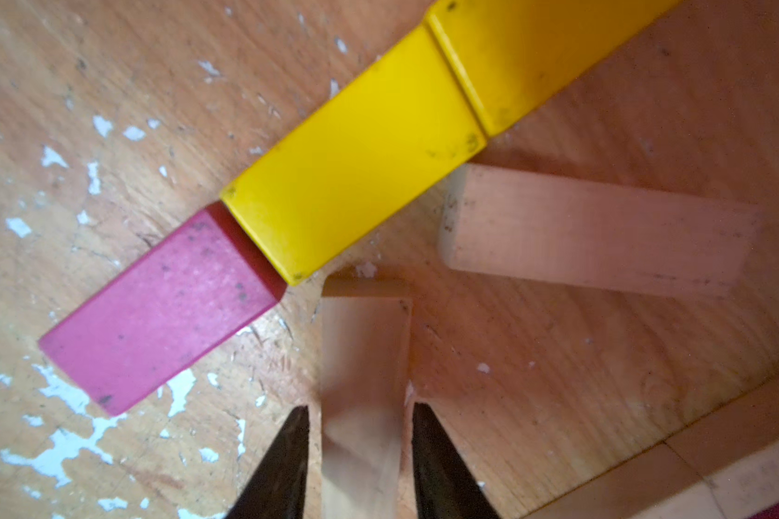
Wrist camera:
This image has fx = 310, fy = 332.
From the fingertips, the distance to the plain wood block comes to nineteen millimetres.
